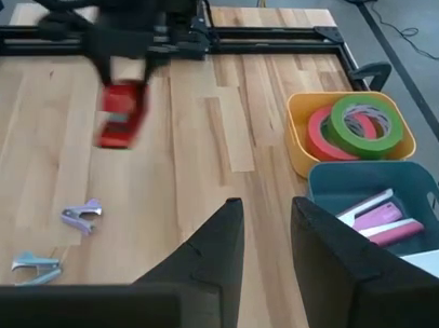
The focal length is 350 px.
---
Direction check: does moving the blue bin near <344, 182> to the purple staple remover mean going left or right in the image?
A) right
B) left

B)

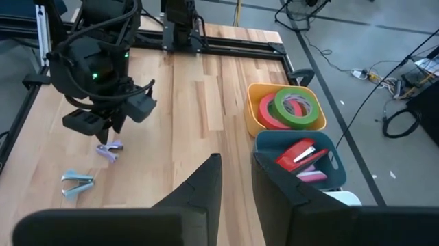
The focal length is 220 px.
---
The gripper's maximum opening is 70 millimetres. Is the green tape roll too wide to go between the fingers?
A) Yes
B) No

A)

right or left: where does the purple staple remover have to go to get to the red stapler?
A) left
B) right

B)

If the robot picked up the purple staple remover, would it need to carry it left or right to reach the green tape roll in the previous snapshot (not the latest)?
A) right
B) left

A)

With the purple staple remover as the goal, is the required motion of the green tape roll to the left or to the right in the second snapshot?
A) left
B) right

A)

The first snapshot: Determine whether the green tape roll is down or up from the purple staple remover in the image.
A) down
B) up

B)

